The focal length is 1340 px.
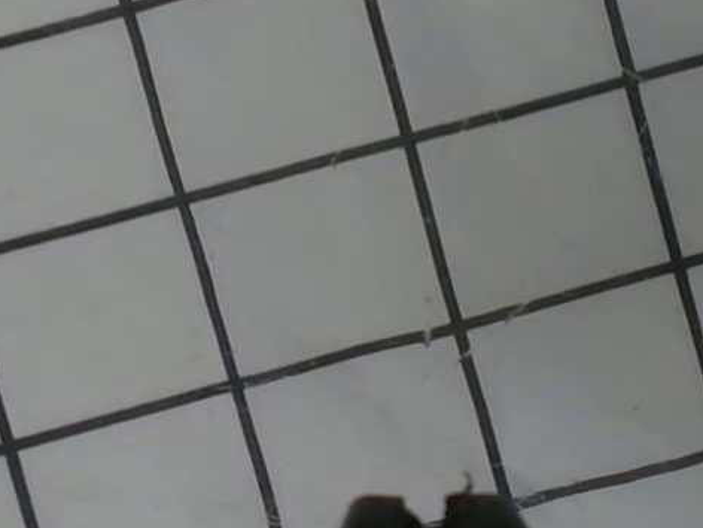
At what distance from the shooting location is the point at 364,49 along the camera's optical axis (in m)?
0.27

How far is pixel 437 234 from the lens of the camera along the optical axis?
27.4 centimetres

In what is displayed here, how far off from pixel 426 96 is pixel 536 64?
0.92 inches

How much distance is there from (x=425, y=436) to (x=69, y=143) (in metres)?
0.09

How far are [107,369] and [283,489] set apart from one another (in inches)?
1.72

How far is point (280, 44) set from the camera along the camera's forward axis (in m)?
0.27

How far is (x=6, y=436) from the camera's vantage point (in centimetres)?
27.7

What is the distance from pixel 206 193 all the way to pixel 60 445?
5.9 centimetres

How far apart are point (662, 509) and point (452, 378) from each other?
5.2cm

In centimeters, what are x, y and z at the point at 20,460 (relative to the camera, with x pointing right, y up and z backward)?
(-6.7, -4.0, -27.7)

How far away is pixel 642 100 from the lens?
0.894 ft

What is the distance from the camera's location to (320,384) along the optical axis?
0.28 meters

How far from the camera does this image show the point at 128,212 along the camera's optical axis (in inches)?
10.79

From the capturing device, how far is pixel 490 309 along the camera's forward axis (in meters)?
0.28

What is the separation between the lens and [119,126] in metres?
0.27

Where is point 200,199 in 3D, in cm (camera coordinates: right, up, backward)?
(-3.1, 1.3, -27.4)

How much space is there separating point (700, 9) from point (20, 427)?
16.2 centimetres

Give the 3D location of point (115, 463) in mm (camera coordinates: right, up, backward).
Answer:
(-48, -41, -277)
